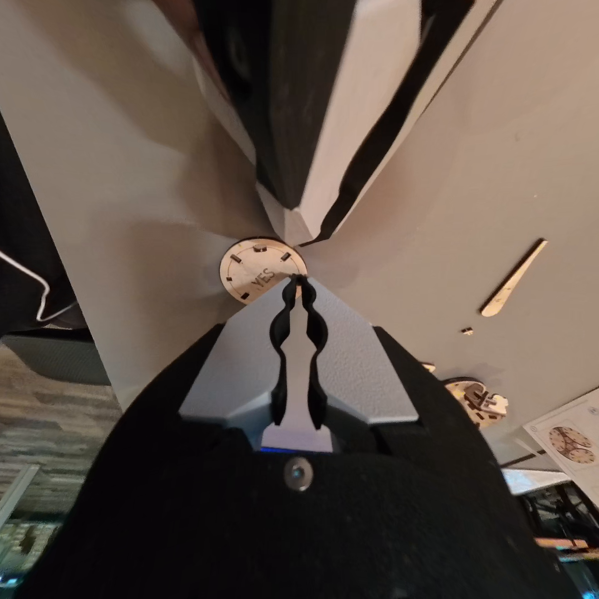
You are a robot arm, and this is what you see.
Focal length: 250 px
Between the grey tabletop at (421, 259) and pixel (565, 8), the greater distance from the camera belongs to the grey tabletop at (421, 259).
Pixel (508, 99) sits 98 millimetres from the camera.
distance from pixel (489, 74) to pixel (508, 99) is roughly 13 millimetres
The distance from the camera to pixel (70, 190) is 121 millimetres.
